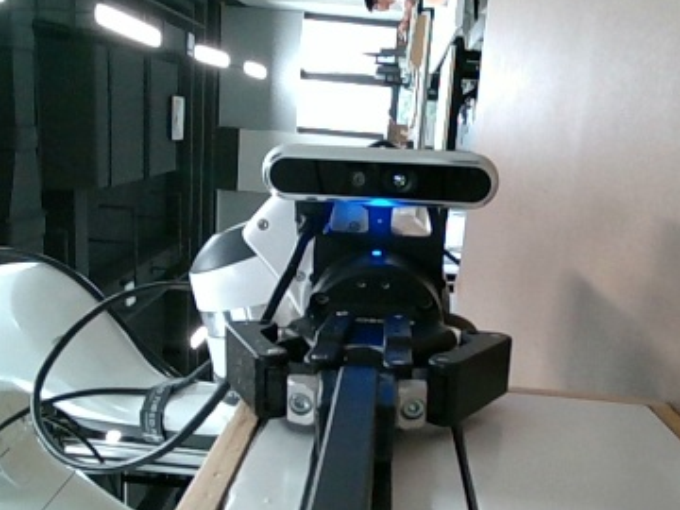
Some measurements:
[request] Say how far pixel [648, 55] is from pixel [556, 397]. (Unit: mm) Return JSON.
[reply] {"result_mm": 226}
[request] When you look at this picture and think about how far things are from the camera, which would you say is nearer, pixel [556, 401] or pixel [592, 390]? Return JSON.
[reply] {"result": "pixel [556, 401]"}
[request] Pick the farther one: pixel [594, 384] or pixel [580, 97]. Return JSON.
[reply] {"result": "pixel [580, 97]"}
